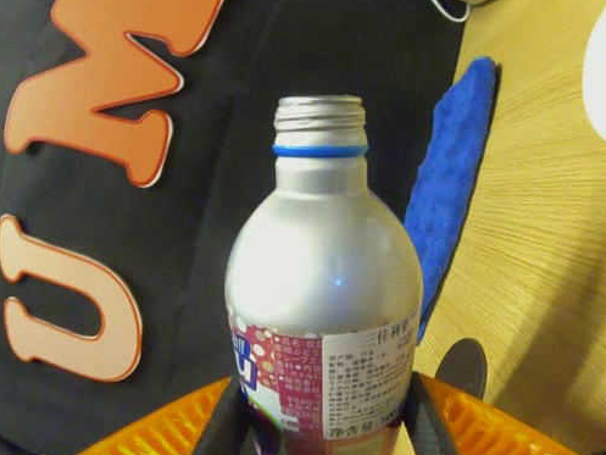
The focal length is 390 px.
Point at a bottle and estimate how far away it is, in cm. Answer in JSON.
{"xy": [321, 267], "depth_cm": 9.2}
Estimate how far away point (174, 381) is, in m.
0.544
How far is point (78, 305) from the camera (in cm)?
51.8
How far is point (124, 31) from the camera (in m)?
0.477
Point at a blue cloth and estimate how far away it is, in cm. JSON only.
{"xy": [461, 115], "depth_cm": 39.1}
